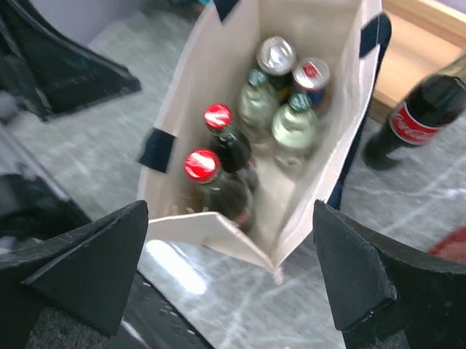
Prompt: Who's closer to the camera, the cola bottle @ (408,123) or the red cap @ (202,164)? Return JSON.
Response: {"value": "red cap"}

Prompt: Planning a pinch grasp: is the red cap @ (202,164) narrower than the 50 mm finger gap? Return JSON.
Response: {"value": true}

